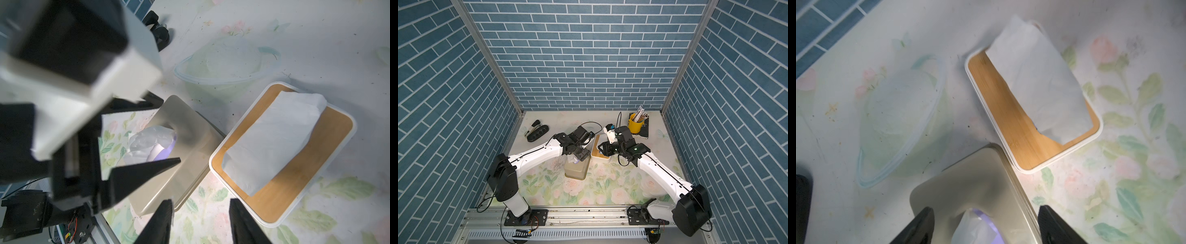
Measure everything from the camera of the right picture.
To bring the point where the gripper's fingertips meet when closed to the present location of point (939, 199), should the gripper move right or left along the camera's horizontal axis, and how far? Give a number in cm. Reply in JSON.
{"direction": "left", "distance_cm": 4.8}

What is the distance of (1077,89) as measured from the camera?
123mm

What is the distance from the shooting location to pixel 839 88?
0.955ft

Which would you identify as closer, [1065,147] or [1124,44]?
[1065,147]

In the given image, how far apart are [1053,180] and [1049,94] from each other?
5.99 inches

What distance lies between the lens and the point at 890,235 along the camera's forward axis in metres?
0.243

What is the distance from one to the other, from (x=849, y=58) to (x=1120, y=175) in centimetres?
55.4

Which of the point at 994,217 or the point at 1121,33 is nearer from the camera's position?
the point at 994,217

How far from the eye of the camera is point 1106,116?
0.742 feet

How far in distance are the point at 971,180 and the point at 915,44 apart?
0.953 feet

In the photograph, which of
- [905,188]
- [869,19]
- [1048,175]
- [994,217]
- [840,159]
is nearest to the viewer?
[994,217]

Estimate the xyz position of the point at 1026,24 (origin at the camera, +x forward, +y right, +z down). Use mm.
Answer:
(142, 41, -103)

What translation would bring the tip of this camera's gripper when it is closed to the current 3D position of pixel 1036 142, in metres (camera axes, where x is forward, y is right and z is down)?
(0.079, 0.064, -0.036)

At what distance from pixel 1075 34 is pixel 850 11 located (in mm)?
473

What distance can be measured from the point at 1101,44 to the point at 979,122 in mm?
251

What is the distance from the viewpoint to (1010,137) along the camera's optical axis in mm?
178

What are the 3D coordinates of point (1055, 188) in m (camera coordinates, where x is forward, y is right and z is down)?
(0.221, 0.113, 0.088)

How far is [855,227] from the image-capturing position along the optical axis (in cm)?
25.2

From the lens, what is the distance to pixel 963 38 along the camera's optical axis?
27.1 cm

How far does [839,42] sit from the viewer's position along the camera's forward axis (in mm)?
305

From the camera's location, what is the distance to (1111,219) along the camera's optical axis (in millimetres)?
209

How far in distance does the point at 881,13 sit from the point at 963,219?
0.418 meters

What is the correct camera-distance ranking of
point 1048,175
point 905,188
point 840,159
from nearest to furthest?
point 1048,175
point 905,188
point 840,159

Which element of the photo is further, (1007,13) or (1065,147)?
(1007,13)

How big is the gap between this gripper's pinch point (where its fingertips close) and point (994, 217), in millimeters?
47

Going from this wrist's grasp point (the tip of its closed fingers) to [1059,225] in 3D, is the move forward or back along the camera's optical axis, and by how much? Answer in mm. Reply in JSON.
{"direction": "back", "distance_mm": 24}

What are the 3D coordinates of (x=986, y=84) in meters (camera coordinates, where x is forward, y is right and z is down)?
(0.189, 0.000, -0.060)
